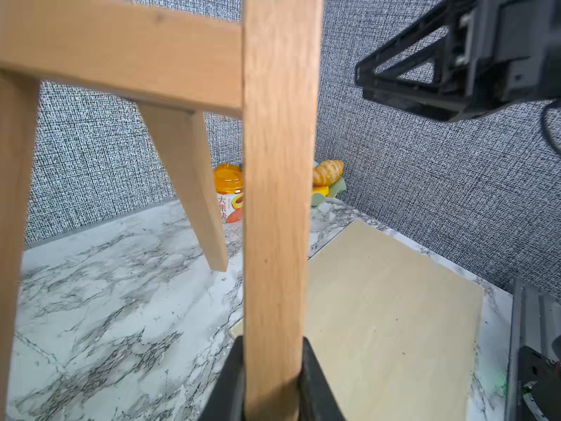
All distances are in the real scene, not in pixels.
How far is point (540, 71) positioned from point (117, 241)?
585 mm

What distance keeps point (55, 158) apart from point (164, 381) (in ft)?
1.427

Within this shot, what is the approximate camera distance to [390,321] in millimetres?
417

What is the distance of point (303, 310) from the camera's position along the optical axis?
0.065m

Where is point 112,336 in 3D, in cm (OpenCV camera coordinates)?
(-24.0, 16.8, 31.6)

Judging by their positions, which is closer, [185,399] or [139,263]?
[185,399]

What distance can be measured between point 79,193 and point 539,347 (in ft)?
2.961

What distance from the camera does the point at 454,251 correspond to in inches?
25.17

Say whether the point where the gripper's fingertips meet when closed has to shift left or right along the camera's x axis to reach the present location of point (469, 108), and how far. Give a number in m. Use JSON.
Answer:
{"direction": "right", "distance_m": 0.137}

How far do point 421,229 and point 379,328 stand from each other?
377 millimetres

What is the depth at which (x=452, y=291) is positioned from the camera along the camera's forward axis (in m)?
0.502

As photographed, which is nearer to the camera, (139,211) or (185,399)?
(185,399)

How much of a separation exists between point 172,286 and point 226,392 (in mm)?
386

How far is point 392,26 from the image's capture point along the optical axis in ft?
1.920

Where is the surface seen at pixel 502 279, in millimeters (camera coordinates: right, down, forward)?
(528, 154, 592)

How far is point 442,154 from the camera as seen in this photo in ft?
1.964

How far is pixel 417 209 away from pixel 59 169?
0.844 meters

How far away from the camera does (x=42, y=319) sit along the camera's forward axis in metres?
0.316

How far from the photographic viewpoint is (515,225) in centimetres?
55.2

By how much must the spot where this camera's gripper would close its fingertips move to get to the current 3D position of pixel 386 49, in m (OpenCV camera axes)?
(0.099, -0.186, 0.123)

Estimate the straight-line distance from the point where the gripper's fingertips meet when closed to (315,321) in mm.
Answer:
327

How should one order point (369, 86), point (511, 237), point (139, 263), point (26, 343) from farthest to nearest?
point (511, 237) > point (139, 263) > point (26, 343) > point (369, 86)

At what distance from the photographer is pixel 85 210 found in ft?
1.618

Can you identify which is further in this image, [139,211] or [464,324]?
[139,211]

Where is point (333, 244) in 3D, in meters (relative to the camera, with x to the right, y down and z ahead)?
(0.123, 0.075, 0.558)

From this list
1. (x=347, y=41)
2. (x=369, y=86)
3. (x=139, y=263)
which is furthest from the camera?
(x=347, y=41)

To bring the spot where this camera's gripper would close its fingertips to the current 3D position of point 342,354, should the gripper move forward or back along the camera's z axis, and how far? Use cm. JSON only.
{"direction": "forward", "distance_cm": 26.3}
